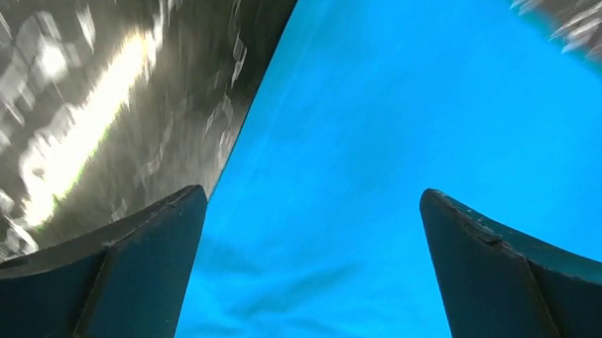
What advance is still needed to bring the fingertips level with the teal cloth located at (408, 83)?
The fingertips would draw level with the teal cloth after a forward move of 16.1cm.

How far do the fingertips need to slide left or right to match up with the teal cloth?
Measured sideways from the fingers, the position of the teal cloth is 7.4cm to the right.

